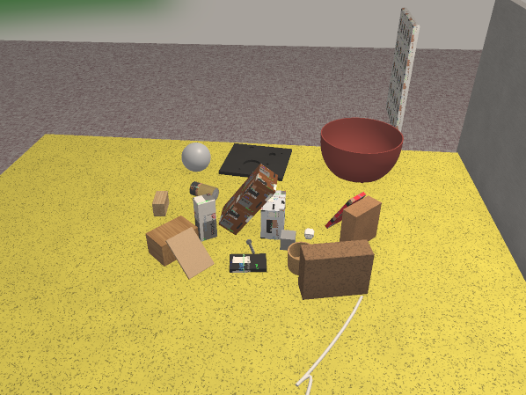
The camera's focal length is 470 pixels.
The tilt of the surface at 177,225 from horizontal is 0°.
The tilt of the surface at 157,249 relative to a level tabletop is 89°.
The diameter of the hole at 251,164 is 4 cm.
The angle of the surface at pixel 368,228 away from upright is 0°.
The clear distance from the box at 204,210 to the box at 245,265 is 7 cm.
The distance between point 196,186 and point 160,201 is 10 cm.
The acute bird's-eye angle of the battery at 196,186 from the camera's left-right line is 27°.
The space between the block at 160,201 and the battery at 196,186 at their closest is 5 cm.
